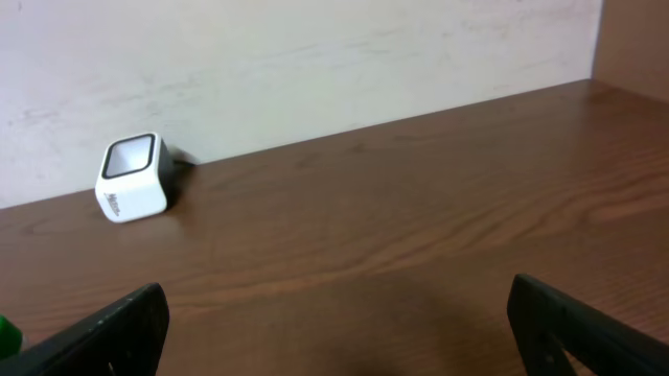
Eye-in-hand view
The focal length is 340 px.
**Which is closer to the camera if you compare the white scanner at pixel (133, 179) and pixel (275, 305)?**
pixel (275, 305)

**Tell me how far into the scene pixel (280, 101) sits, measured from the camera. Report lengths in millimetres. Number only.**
570

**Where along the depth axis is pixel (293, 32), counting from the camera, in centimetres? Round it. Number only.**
52

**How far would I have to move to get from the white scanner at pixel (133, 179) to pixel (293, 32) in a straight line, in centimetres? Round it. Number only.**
32

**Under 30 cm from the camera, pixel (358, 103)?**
no

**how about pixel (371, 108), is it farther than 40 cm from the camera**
yes

